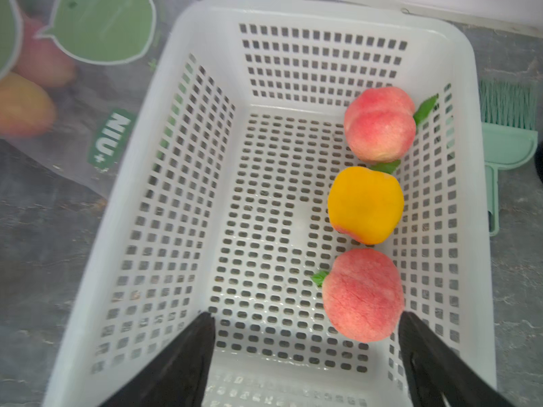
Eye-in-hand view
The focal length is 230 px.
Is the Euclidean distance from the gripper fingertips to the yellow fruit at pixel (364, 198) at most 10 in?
Yep.
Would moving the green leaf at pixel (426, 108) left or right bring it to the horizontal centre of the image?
Left.
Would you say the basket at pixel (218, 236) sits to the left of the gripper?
Yep.
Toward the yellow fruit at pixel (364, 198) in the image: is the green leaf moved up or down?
Down.
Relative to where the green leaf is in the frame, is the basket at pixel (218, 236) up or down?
Down.
